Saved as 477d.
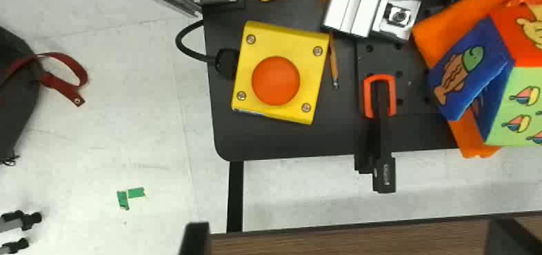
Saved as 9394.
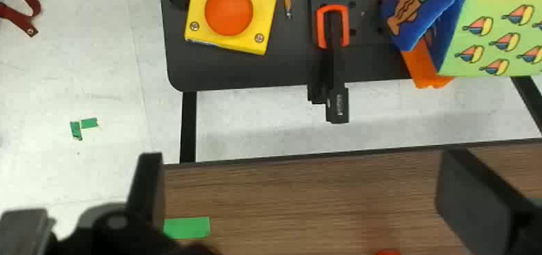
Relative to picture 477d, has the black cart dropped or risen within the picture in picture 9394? risen
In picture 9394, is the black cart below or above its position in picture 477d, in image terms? above
